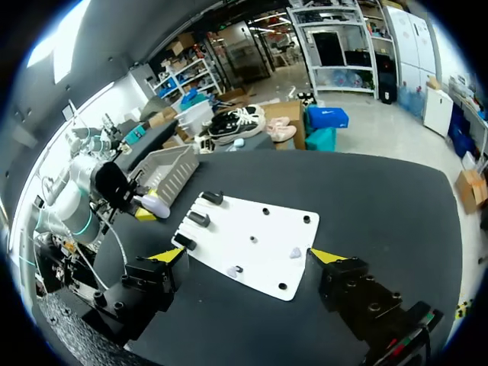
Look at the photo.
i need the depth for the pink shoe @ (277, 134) 0.84 metres
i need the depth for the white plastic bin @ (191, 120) 1.59 metres
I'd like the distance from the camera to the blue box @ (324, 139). 1.08 metres
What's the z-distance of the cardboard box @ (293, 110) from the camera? 1.07 metres
